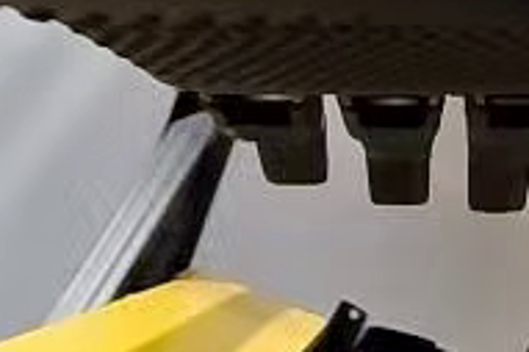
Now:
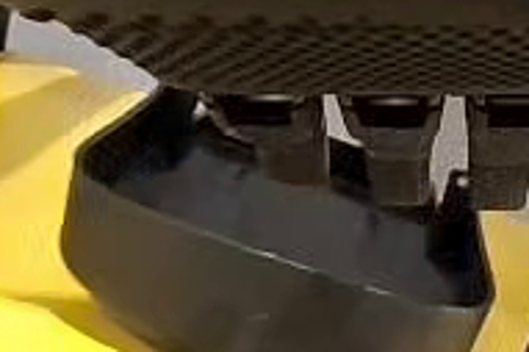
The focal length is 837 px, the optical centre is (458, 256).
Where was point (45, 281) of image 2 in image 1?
out of view
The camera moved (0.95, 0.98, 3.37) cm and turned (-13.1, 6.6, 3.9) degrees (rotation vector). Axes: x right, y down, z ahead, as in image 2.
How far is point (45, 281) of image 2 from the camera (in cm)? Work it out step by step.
Same point in image 1: out of view, so can't triangulate
Estimated depth ≈ 20.4 cm
